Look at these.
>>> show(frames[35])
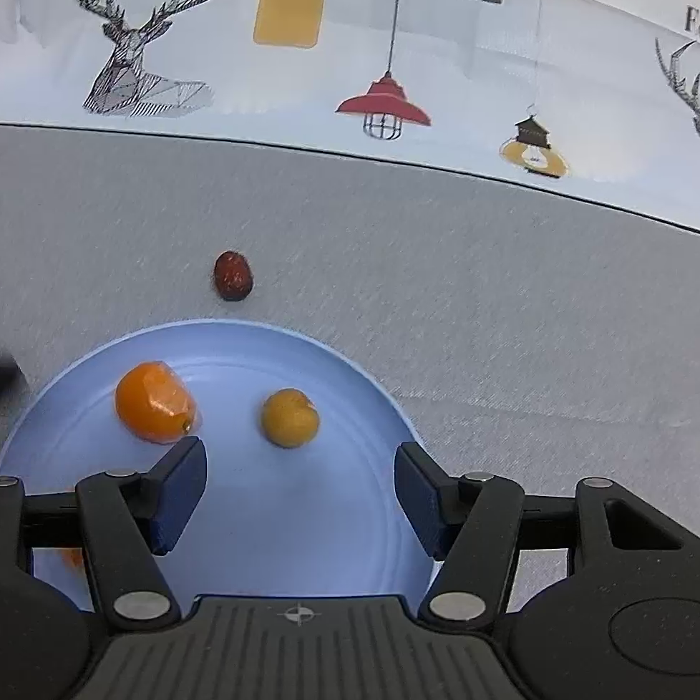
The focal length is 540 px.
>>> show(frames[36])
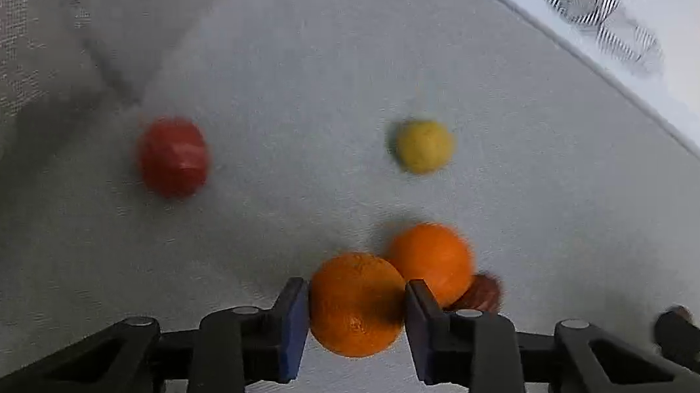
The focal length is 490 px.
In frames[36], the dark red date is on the right.
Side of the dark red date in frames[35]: left.
